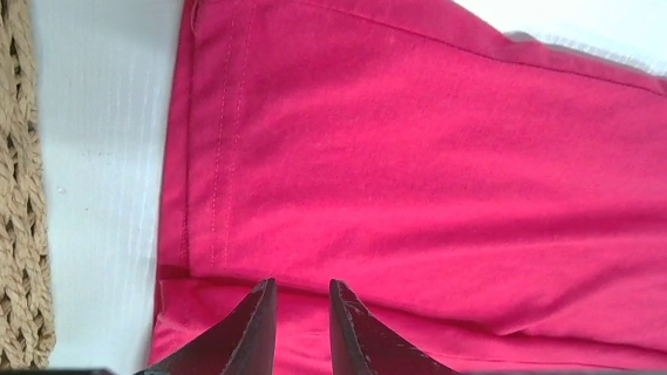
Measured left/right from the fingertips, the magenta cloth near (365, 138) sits 0.03 metres right.
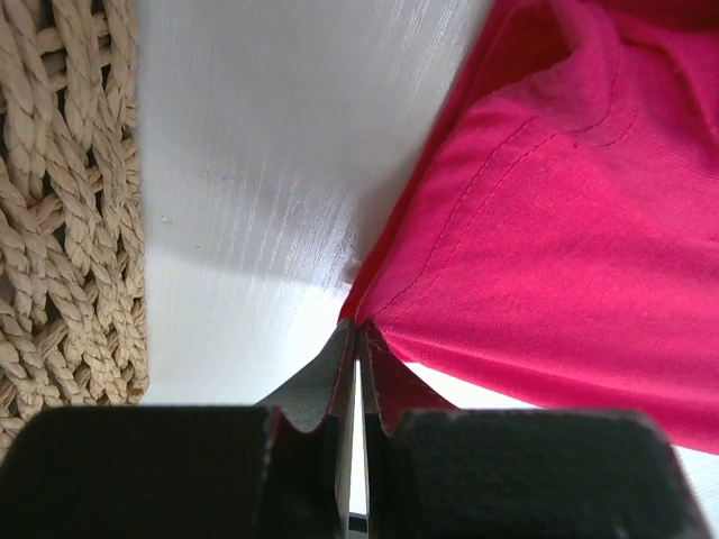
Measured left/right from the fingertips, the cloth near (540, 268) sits 0.06 metres right.
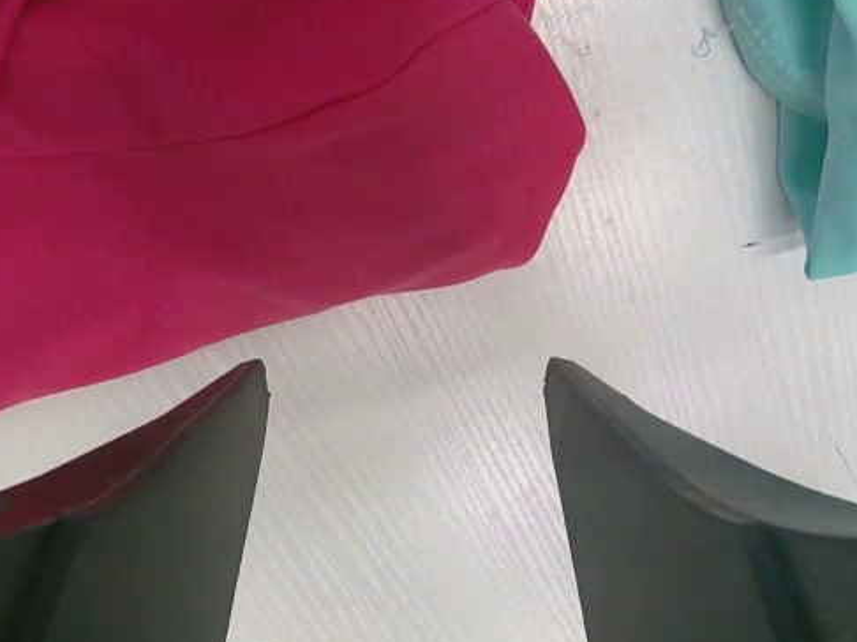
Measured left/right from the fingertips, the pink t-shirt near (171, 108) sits 0.06 metres left.
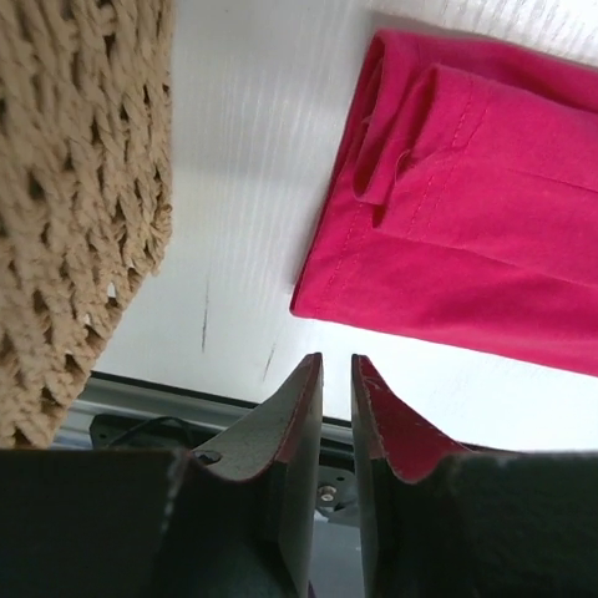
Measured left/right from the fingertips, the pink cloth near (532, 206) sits 0.07 metres right.
